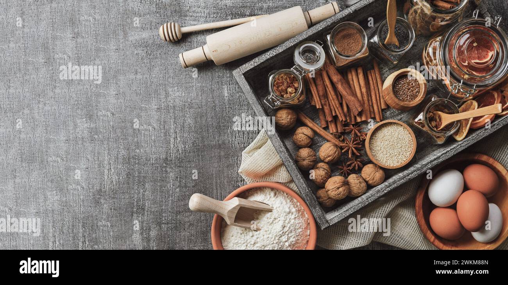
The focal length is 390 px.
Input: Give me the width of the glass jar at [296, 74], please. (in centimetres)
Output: 4.8 centimetres
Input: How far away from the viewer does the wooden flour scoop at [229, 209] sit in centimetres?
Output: 55.9 centimetres
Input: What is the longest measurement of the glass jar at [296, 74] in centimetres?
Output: 12.3 centimetres
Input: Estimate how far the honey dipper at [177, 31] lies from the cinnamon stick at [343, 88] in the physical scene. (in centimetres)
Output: 28.6 centimetres
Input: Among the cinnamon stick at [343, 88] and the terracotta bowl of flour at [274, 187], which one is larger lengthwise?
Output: the terracotta bowl of flour
